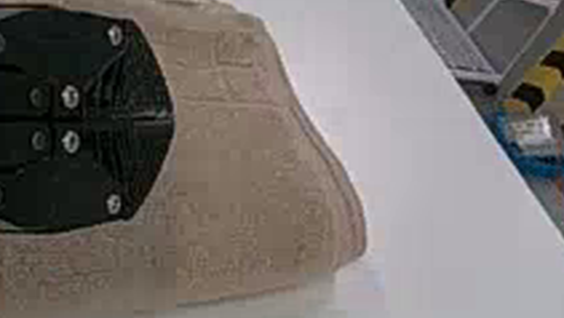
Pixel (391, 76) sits 49.2 cm from the camera.
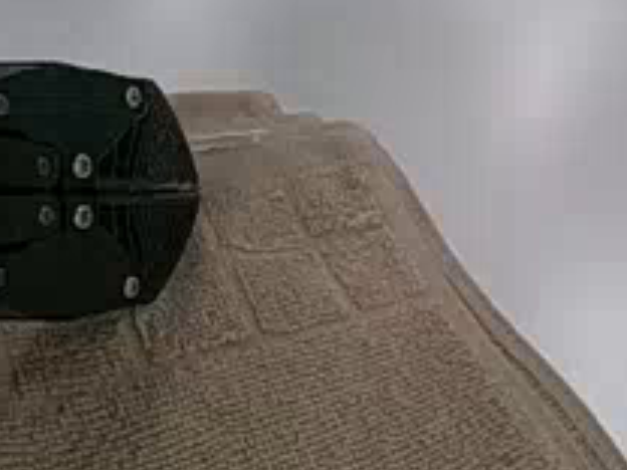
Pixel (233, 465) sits 18.9 cm from the camera.
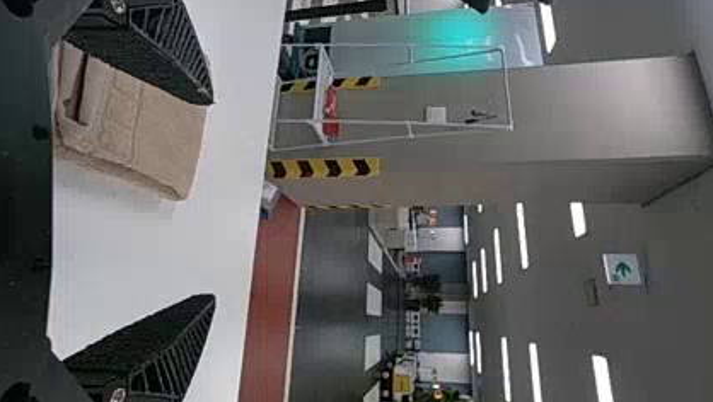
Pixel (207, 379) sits 51.3 cm from the camera.
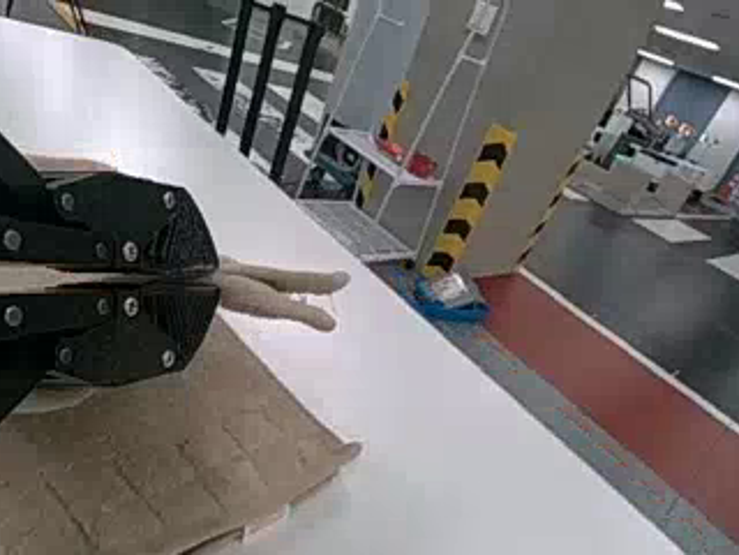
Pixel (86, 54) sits 87.0 cm from the camera.
